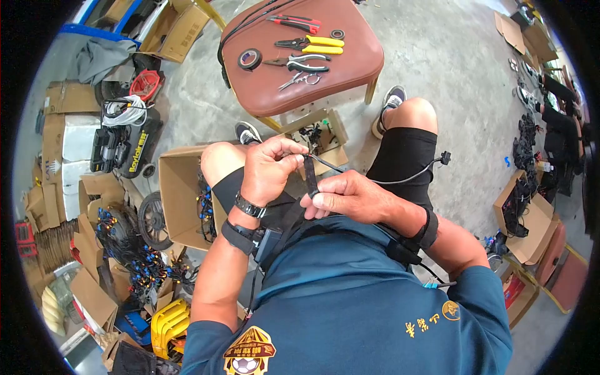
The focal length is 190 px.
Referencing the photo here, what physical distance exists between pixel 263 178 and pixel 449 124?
958 millimetres

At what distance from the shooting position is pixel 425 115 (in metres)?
0.313

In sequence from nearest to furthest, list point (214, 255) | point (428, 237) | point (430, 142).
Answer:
point (428, 237)
point (214, 255)
point (430, 142)

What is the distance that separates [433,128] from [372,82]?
0.367 meters

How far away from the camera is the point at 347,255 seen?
278 millimetres

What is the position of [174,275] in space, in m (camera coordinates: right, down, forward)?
(-0.890, 0.576, 0.989)

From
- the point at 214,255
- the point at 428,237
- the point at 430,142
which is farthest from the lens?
the point at 430,142

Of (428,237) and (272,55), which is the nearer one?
(428,237)

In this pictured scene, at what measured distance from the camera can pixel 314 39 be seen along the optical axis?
0.343m

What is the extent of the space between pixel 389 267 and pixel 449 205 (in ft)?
2.682

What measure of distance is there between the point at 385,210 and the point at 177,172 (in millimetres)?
913

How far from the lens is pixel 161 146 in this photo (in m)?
1.016

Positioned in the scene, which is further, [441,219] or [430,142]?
[430,142]

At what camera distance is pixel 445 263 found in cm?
25.1

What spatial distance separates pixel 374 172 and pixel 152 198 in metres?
1.301

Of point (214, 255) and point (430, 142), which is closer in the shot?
point (214, 255)

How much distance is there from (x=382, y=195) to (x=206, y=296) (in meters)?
0.326

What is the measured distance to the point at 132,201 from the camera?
103.5 centimetres

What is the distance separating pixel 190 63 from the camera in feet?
2.823

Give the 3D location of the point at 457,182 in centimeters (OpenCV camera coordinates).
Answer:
(78.4, -4.1, 76.1)

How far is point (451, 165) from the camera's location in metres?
0.758

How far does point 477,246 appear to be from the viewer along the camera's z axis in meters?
0.223

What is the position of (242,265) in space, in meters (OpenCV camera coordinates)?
(-0.107, 0.129, 0.301)
